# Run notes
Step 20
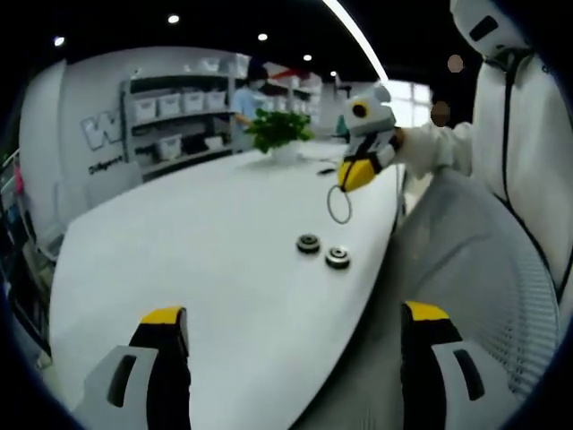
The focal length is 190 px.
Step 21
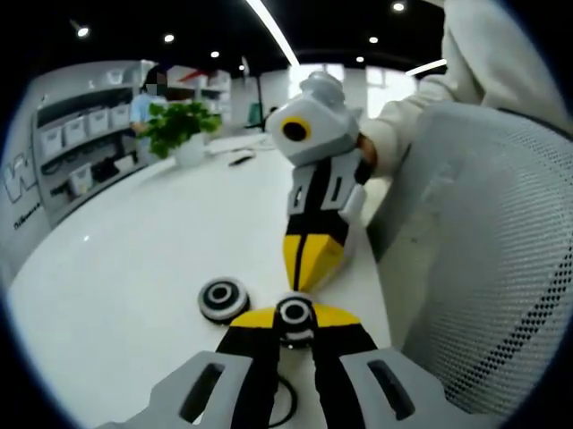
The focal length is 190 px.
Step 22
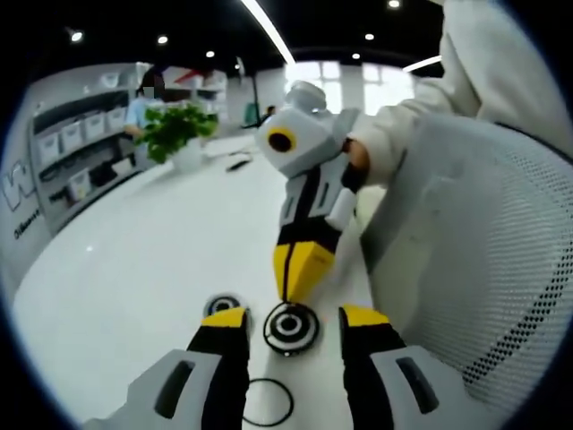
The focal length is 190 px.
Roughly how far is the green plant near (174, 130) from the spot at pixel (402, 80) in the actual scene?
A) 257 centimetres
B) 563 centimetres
B
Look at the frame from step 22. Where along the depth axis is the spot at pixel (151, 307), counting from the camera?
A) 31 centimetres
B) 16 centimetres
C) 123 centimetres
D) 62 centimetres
B
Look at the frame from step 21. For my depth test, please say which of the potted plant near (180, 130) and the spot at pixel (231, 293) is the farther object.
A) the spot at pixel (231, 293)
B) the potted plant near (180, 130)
B
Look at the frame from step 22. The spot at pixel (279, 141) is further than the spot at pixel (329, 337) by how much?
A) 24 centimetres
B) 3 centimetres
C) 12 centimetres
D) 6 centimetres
B
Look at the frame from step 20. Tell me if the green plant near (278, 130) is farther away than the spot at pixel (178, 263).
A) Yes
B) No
A
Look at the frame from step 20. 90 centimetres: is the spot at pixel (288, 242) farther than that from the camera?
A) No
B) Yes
A
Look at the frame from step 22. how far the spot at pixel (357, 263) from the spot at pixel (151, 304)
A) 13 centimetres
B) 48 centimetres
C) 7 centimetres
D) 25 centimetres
D
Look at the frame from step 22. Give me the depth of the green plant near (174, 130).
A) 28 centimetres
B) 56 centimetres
B
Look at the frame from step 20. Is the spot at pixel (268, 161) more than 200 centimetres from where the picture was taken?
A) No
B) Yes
A
